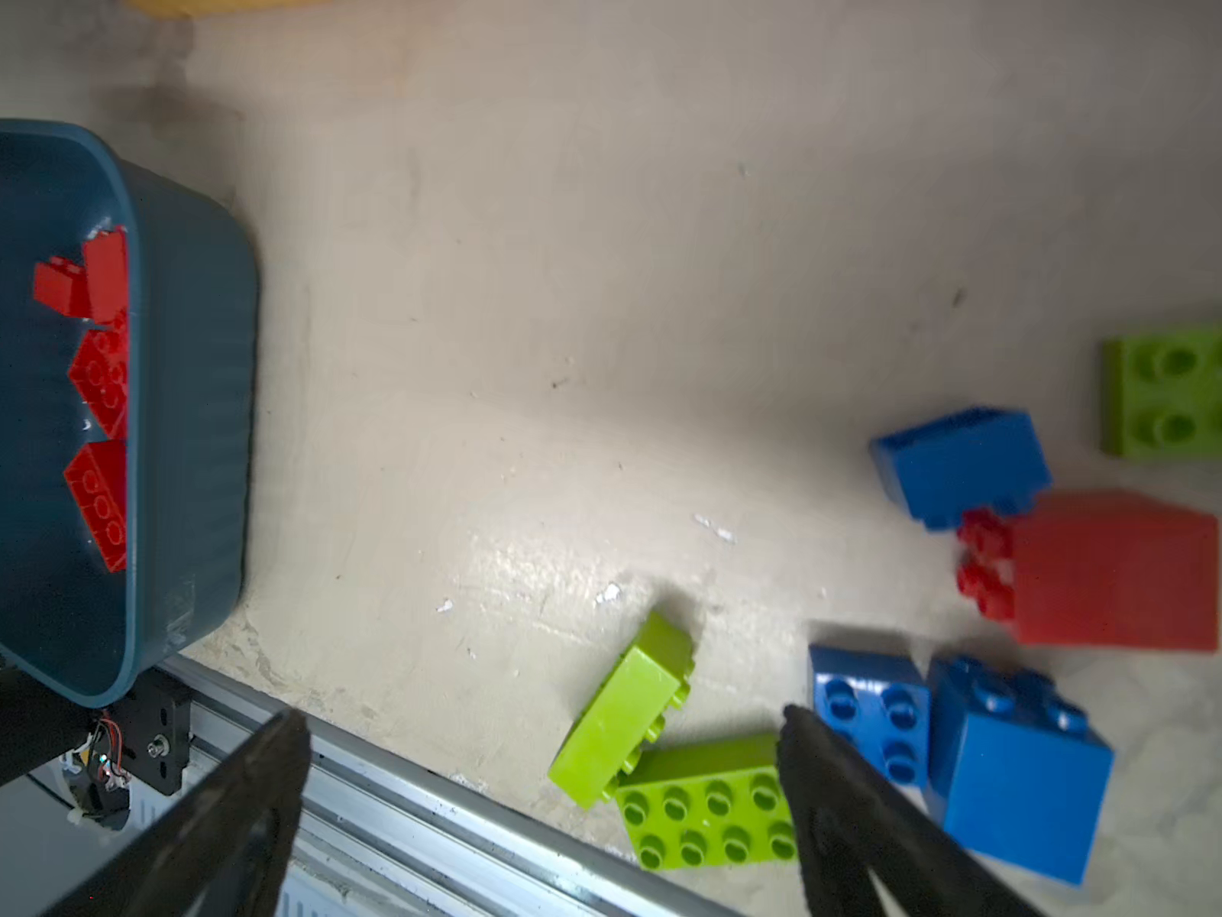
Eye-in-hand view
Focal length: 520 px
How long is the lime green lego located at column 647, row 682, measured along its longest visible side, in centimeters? roughly 7.2 centimetres
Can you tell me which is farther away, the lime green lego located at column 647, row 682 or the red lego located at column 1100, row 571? the lime green lego
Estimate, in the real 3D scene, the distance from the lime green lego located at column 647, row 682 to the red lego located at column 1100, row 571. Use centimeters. roughly 12.5 centimetres
